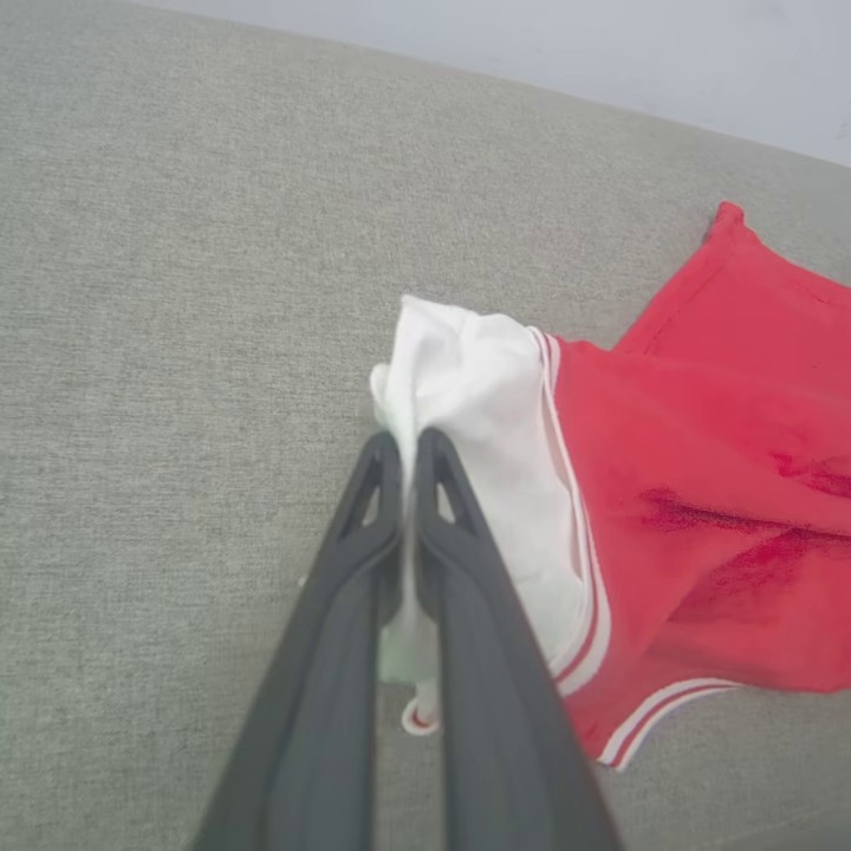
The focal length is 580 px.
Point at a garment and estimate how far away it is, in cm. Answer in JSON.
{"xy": [809, 527], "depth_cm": 25.2}
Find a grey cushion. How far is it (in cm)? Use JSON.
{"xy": [63, 220], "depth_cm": 24.4}
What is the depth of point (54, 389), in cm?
20.7
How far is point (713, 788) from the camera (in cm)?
21.2
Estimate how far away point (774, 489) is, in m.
0.249
